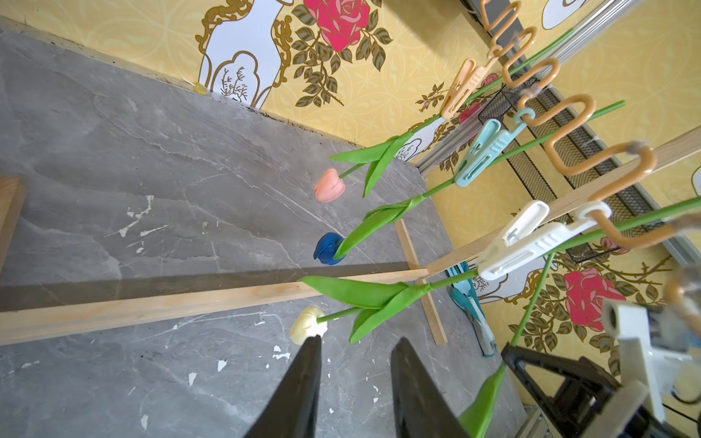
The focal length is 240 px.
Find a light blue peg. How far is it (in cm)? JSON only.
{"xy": [482, 152], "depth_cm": 20.3}
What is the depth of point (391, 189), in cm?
70.8
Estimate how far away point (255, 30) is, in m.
0.425
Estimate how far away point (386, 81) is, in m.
0.593
